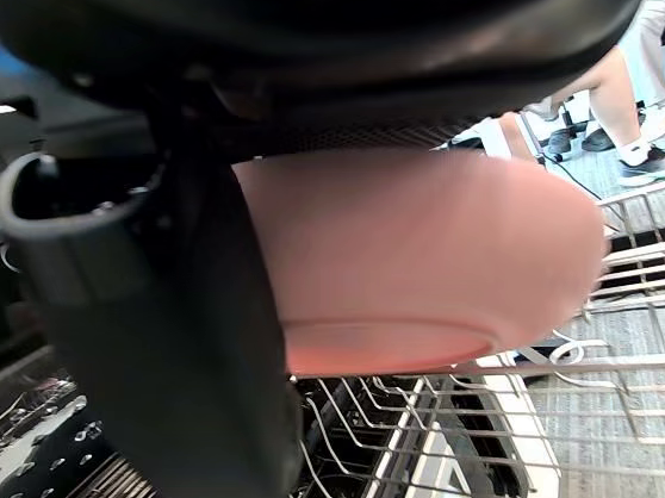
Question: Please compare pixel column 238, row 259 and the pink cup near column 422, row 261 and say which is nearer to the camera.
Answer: Pixel column 238, row 259

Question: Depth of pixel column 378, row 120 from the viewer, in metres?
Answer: 0.067m

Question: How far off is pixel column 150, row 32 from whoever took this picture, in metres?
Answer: 0.045m

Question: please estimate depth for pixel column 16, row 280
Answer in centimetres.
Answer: 15.1cm

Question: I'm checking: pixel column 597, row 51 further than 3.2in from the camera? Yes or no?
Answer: No

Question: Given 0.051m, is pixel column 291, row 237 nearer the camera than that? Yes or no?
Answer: No

